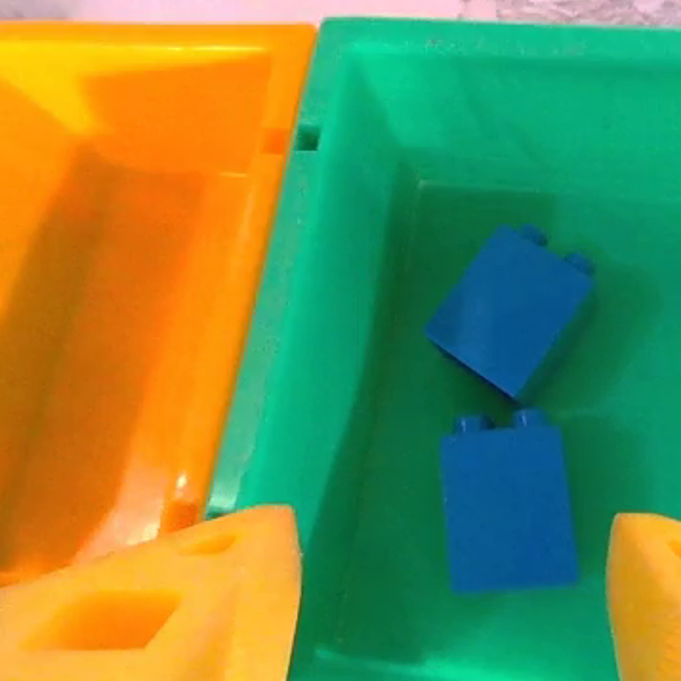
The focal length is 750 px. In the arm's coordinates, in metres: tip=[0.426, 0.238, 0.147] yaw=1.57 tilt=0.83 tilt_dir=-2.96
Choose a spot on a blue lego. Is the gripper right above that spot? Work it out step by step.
Blue lego: at (502, 474)
Where the gripper would land: (536, 553)
Offset right in the image ≈ -0.008 m
Offset up in the image ≈ 0.019 m
Image right, in the arm's axes = (cos(yaw), sin(yaw)) = (cos(1.57), sin(1.57)) = (0.001, 1.000)
Image up, in the arm's axes = (-sin(yaw), cos(yaw)) = (-1.000, 0.001)
Move = offset right · image right + offset up · image up = -0.008 · (0.001, 1.000) + 0.019 · (-1.000, 0.001) = (-0.019, -0.008) m
Target = tip + move = (0.426, 0.238) + (-0.019, -0.008) = (0.407, 0.230) m
Distance to move = √((-0.019)² + (-0.008)²) = 0.021 m
Lined up (within 0.02 m)? 0.021 ≥ 0.02, so no
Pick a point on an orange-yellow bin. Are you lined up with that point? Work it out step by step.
Orange-yellow bin: at (54, 258)
Where the gripper would land: (536, 553)
Offset right in the image ≈ -0.169 m
Offset up in the image ≈ 0.097 m
Image right, in the arm's axes = (cos(yaw), sin(yaw)) = (cos(1.57), sin(1.57)) = (0.001, 1.000)
Image up, in the arm's axes = (-sin(yaw), cos(yaw)) = (-1.000, 0.001)
Move = offset right · image right + offset up · image up = -0.169 · (0.001, 1.000) + 0.097 · (-1.000, 0.001) = (-0.097, -0.169) m
Target = tip + move = (0.426, 0.238) + (-0.097, -0.169) = (0.329, 0.069) m
Distance to move = √((-0.097)² + (-0.169)²) = 0.195 m
Lined up (within 0.02 m)? 0.195 ≥ 0.02, so no
